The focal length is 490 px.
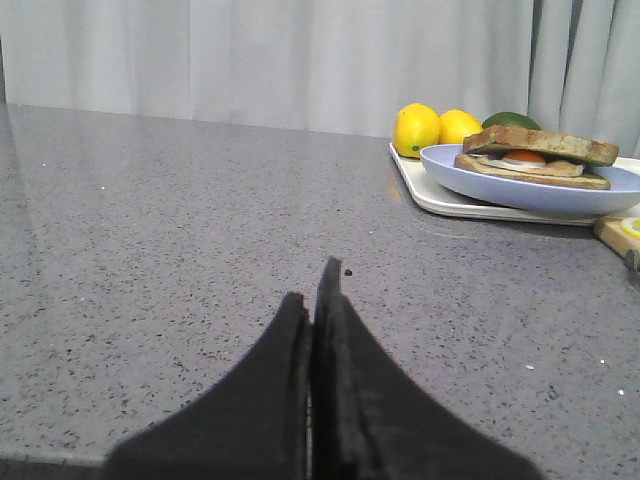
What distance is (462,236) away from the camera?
42.3 cm

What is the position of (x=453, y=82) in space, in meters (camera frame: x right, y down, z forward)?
(0.201, -0.205, 0.747)

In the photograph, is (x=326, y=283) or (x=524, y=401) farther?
(x=524, y=401)

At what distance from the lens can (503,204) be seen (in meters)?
0.448

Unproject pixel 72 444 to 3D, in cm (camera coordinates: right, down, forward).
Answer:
(-9.8, 8.9, 19.4)

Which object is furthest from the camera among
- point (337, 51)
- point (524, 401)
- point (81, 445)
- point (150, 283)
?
point (337, 51)

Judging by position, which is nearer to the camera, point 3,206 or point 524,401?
point 524,401

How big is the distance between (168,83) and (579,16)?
2.025 ft

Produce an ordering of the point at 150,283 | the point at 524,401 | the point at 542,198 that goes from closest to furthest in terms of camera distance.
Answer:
the point at 524,401
the point at 150,283
the point at 542,198

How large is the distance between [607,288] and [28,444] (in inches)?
14.15

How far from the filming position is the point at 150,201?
0.445 metres

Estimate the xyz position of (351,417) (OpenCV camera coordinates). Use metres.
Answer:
(0.004, 0.029, 0.071)

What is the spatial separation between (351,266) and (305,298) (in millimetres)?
56

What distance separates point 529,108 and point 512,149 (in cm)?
28.8

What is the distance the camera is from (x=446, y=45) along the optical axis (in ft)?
2.384

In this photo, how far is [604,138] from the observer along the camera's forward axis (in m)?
0.779

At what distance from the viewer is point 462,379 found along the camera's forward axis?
249 millimetres

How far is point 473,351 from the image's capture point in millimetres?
271

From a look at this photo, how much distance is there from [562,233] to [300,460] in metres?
0.445

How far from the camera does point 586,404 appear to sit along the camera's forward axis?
0.785 feet

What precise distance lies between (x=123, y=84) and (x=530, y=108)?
0.628 m

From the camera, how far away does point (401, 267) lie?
0.359m
